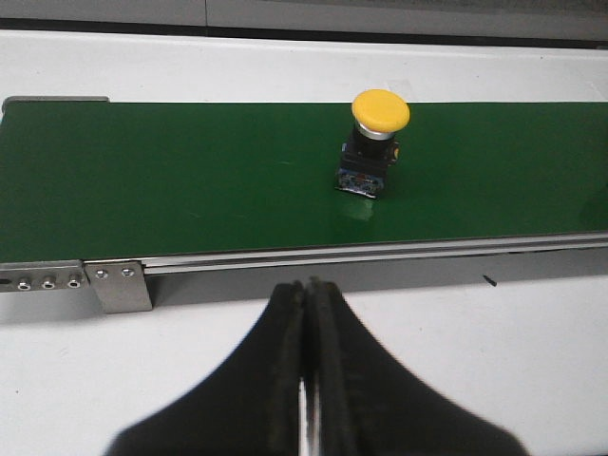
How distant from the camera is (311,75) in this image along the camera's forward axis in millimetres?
547

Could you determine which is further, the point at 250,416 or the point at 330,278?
the point at 330,278

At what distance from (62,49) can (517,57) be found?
1.840ft

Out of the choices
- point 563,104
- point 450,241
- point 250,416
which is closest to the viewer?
point 250,416

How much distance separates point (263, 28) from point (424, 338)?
1.369ft

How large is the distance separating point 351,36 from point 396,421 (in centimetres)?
59.6

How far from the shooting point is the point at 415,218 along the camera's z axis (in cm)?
34.5

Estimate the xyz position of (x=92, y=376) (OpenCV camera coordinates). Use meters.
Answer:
(-0.142, 0.113, 0.314)

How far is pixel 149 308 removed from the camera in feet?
1.128

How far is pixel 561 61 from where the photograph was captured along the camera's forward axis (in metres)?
0.633

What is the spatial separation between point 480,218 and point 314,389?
0.938ft

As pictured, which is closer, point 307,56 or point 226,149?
point 226,149

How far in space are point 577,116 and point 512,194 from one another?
0.467 ft

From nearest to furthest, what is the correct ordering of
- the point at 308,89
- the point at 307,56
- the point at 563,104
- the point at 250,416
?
the point at 250,416
the point at 563,104
the point at 308,89
the point at 307,56

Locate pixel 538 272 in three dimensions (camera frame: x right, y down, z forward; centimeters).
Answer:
(20.6, 5.8, 41.5)

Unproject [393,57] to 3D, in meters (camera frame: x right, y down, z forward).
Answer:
(0.112, -0.188, 0.589)

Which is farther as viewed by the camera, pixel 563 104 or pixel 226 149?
pixel 563 104

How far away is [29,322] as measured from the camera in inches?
13.05

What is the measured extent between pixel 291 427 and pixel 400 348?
30.9 centimetres

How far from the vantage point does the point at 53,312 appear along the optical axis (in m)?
0.338

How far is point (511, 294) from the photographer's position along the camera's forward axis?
1.305 feet

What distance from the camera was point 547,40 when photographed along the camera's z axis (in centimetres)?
65.1

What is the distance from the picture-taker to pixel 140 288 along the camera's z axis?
320mm
